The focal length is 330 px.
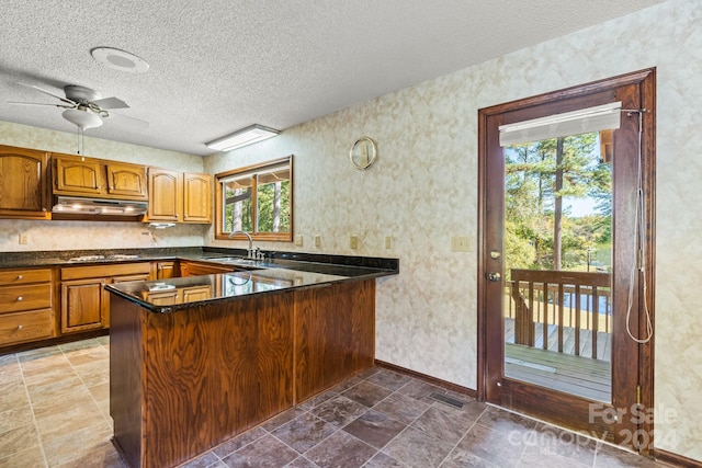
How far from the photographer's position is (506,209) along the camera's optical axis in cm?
228

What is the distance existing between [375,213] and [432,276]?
0.77 meters

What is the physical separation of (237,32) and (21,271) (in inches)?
128

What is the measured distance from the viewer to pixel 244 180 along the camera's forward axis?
15.1ft

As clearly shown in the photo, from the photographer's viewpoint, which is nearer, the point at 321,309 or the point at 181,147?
the point at 321,309

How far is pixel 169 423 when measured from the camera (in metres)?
1.64

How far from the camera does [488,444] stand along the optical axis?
1.86 m

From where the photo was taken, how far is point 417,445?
1.85 metres

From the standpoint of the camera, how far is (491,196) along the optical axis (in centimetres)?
232

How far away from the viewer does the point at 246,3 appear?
1.75 metres

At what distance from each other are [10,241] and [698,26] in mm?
5991

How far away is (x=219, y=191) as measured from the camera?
4934 millimetres

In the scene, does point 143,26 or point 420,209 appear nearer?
point 143,26

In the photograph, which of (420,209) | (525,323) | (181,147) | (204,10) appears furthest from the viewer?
(181,147)

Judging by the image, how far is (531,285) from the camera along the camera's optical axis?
2.20 m

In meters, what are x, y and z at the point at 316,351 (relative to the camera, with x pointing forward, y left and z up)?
(2.41, 0.25, -0.86)

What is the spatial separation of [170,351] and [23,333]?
9.34 ft

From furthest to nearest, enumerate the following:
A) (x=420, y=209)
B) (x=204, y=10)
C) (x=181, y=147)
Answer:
1. (x=181, y=147)
2. (x=420, y=209)
3. (x=204, y=10)

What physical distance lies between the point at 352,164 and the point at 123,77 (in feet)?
6.36

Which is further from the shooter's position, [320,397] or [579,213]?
[320,397]

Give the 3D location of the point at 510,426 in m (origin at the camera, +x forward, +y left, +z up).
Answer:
(2.02, -0.98, -1.18)

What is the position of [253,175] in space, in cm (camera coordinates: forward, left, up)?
(440, 129, 78)

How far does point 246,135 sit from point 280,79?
138 cm
